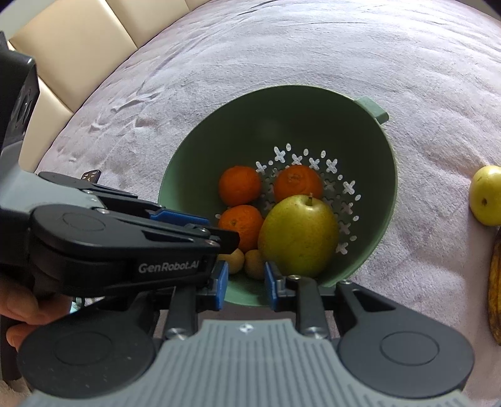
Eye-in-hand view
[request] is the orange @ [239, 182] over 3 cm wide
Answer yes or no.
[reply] Yes
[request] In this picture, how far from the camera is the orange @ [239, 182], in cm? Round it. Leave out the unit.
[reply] 23
